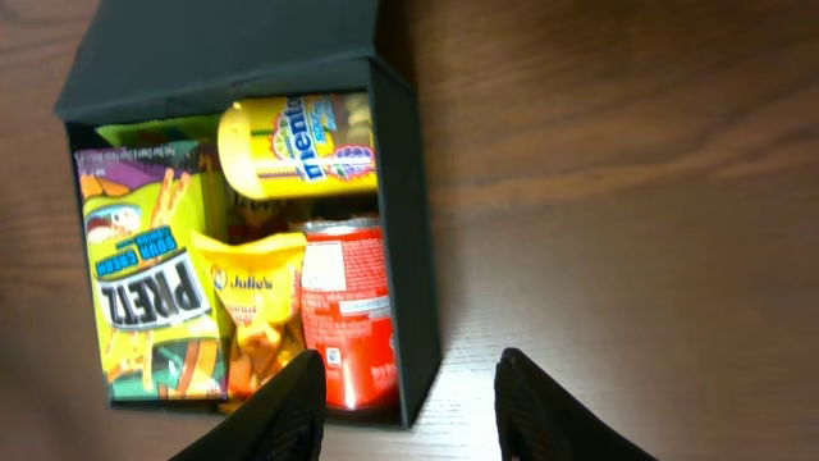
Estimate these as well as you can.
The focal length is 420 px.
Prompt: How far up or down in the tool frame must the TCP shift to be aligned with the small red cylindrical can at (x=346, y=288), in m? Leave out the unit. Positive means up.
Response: -0.047

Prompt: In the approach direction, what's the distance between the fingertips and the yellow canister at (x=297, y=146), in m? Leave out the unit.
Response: 0.144

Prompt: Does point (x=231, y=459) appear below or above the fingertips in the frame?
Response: below

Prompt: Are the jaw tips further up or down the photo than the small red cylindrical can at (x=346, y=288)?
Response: down

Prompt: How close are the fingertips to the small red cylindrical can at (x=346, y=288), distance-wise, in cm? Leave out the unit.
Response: 12.6

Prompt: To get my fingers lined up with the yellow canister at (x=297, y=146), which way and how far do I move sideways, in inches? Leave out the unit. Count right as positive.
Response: -2.3

